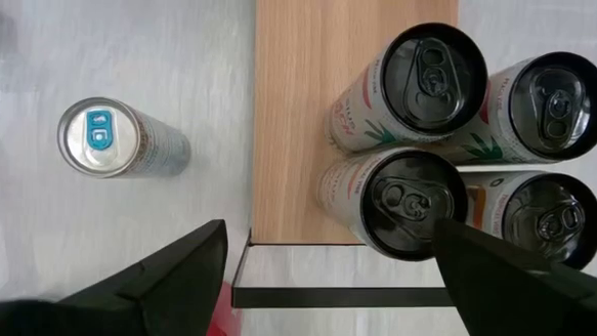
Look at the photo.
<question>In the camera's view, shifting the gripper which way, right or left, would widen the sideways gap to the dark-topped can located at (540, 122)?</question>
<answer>Left.</answer>
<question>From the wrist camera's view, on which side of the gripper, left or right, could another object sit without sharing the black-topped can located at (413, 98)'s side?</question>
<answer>Left.</answer>
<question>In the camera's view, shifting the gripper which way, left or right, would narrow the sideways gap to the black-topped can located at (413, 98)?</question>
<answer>Right.</answer>
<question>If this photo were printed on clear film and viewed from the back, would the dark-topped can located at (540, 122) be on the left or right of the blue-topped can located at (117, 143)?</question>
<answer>Left.</answer>
